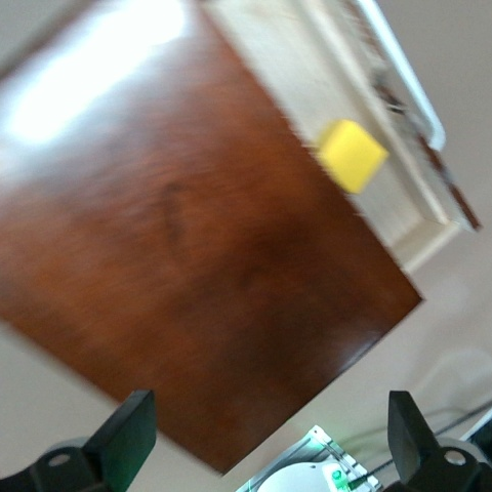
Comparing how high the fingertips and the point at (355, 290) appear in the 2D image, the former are lower.
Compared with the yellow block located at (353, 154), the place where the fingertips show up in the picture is lower.
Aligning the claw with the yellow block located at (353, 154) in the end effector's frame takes 61 mm to the right and 132 mm up.
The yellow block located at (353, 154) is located 255 mm from the end effector's fingertips.
